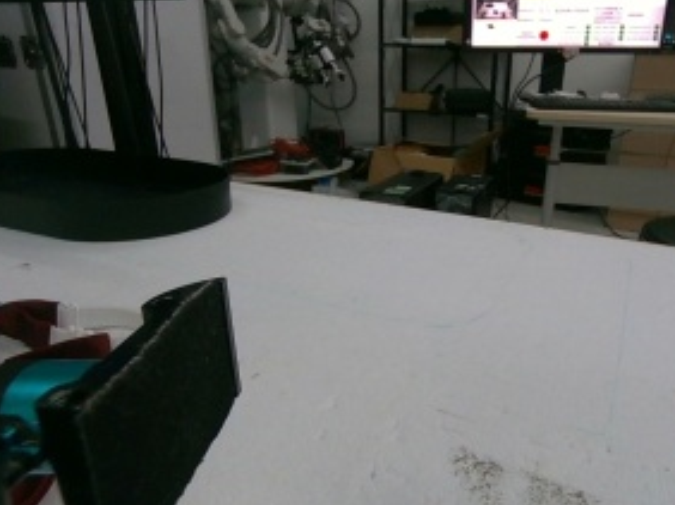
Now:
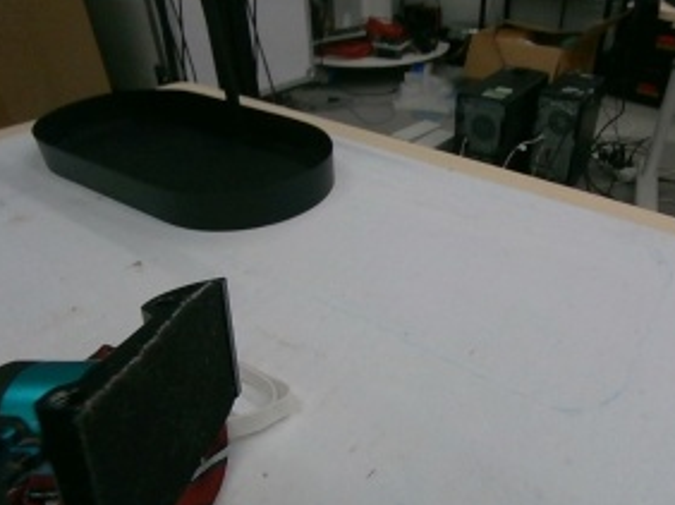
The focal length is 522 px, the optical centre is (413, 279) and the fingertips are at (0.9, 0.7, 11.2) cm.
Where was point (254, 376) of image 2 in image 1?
[136, 316]
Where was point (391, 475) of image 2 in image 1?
[275, 375]
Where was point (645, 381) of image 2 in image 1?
[508, 305]
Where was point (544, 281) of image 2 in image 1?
[422, 255]
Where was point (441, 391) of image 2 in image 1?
[325, 322]
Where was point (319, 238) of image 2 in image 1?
[215, 242]
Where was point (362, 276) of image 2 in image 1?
[255, 262]
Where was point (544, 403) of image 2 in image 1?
[419, 323]
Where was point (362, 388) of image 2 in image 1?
[250, 326]
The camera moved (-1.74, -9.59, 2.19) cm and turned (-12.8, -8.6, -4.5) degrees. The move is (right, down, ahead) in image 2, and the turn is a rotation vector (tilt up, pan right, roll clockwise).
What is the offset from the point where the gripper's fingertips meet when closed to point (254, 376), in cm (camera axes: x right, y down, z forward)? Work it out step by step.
In image 1: (136, 316)
Lens distortion: small
Corrected for the turn = (136, 316) rotated by (12.8, 8.6, 4.5) degrees = (229, 182)
Parallax in y = 182 - 376 = -194 px
Pixels from centre = 182 - 279 = -97 px
Depth = (focal length * move down - pixels from centre * move ahead) / parallax = (522 * (-9.59) - (-97) * 2.19) / (-194) = (-5005.98 - (-212.43)) / (-194) = -4793.55 / (-194) = 24.7 cm
Right of the camera = (x - centre x) * depth / focal length = (254 - 413) * 24.7 / 522 = -7.5 cm
Down from the camera = (y - centre y) * depth / focal length = (376 - 279) * 24.7 / 522 = 4.6 cm
Offset = (right, down, depth) - fingertips = (-7.5, 4.6, 24.7) - (0.9, 0.7, 11.2) = (-8.4, 3.9, 13.5) cm
Between the fingers? no
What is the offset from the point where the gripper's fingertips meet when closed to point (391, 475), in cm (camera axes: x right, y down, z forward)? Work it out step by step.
In image 1: (275, 375)
Lens distortion: small
Corrected for the turn = (275, 375) rotated by (12.8, 8.6, 4.5) degrees = (355, 249)
Parallax in y = 249 - 475 = -226 px
Pixels from centre = 249 - 279 = -30 px
Depth = (focal length * move down - pixels from centre * move ahead) / parallax = (522 * (-9.59) - (-30) * 2.19) / (-226) = (-5005.98 - (-65.7)) / (-226) = -4940.28 / (-226) = 21.9 cm
Right of the camera = (x - centre x) * depth / focal length = (391 - 413) * 21.9 / 522 = -0.9 cm
Down from the camera = (y - centre y) * depth / focal length = (475 - 279) * 21.9 / 522 = 8.2 cm
Offset = (right, down, depth) - fingertips = (-0.9, 8.2, 21.9) - (0.9, 0.7, 11.2) = (-1.8, 7.5, 10.7) cm
Between the fingers? no
